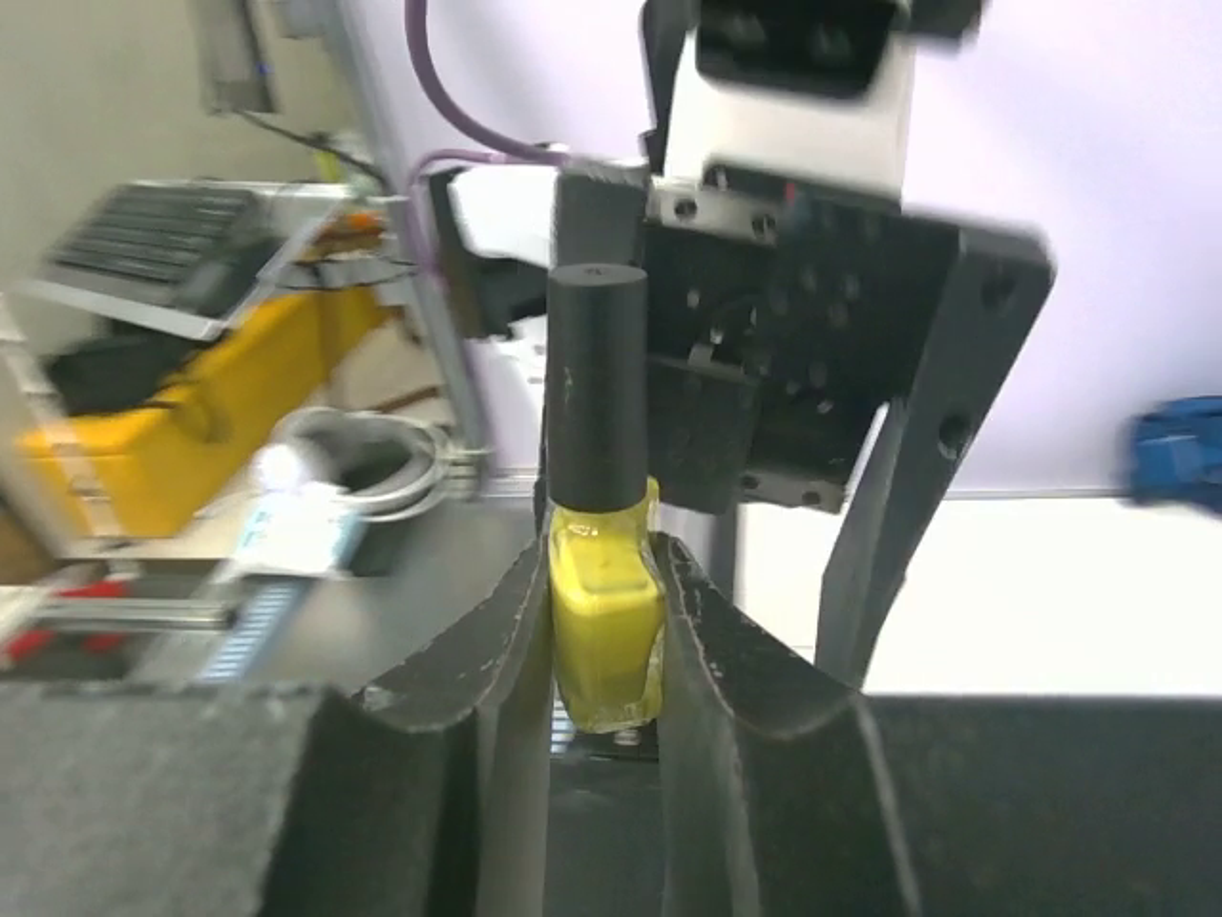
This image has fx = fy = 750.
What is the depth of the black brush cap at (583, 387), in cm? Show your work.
True span ~ 1.5 cm
Edges: (547, 387), (644, 387)
Span in pixels = 644 - 547 = 97 px
Depth = focal length * true span / span in pixels = 750 * 1.5 / 97 = 11.6 cm
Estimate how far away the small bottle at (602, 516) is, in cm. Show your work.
True span ~ 7.5 cm
Edges: (589, 267), (614, 730)
Span in pixels = sqrt((614 - 589)**2 + (730 - 267)**2) = 464 px
Depth = focal length * true span / span in pixels = 750 * 7.5 / 464 = 12.1 cm
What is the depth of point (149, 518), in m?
2.308
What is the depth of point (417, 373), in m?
3.184
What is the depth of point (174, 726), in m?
0.034
